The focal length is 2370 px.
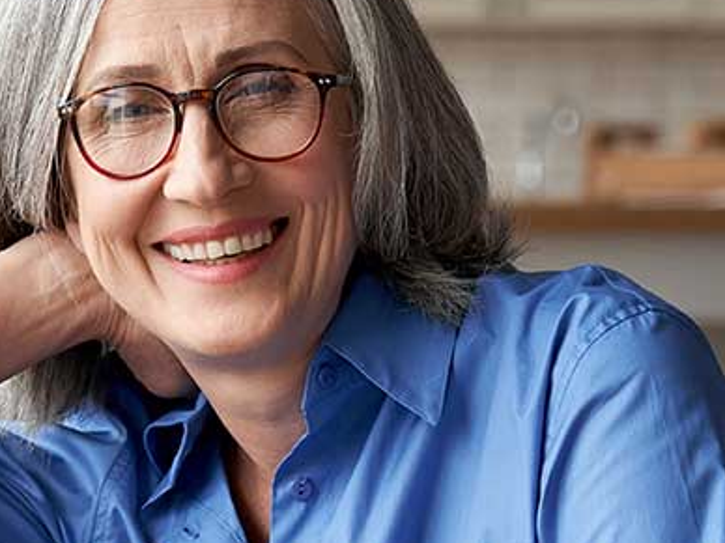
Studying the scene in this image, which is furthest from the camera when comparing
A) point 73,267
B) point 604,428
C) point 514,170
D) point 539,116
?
point 514,170

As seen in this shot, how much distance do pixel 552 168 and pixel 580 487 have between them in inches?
167

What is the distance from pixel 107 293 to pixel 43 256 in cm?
4

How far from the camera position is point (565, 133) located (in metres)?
4.84

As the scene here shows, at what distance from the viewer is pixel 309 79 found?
1.23m

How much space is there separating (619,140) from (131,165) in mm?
4566

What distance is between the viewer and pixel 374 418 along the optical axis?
1.27m

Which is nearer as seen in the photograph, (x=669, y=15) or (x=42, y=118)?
(x=42, y=118)

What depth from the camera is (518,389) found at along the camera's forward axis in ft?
3.91

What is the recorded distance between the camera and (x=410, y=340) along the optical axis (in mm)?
1248

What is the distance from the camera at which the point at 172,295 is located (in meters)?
1.25

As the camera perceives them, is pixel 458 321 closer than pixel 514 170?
Yes

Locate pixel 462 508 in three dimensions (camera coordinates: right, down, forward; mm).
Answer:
(51, 121, 1203)

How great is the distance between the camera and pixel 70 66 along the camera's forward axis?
1231 millimetres

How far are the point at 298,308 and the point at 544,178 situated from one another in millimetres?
3907

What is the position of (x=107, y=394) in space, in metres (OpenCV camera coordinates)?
(-0.16, 0.08, 1.44)

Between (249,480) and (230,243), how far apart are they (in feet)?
0.65

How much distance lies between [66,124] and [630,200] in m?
2.87

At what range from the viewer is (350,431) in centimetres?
127

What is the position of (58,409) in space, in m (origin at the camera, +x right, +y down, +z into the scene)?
(-0.19, 0.09, 1.46)

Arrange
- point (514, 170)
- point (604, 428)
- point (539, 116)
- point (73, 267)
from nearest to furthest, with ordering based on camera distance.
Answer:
point (604, 428), point (73, 267), point (539, 116), point (514, 170)

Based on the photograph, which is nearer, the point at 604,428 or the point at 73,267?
the point at 604,428

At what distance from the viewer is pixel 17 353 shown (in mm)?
1346
